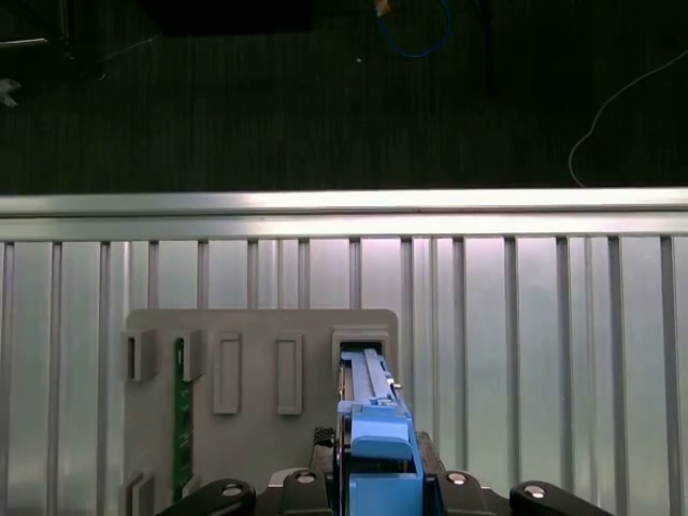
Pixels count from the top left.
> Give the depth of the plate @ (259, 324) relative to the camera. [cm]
That's 31.9 cm.
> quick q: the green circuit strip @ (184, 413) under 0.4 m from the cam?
Yes
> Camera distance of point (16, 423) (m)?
0.330 m from the camera.
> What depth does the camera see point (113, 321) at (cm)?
33.1 cm or so.
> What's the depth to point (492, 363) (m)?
0.324 m or so.
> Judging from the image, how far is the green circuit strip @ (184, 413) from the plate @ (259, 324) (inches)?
3.2 in or so.
